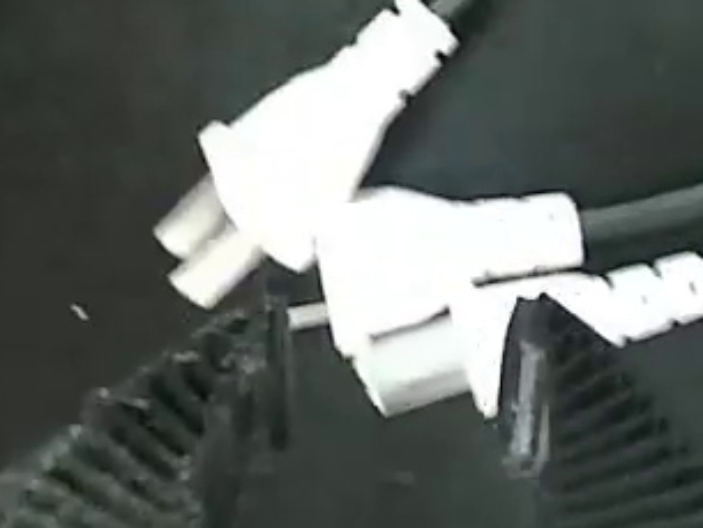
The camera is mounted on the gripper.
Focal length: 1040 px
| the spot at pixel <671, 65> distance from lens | 6 inches |
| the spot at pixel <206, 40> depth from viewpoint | 6 inches |
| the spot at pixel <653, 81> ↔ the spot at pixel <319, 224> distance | 2 inches |
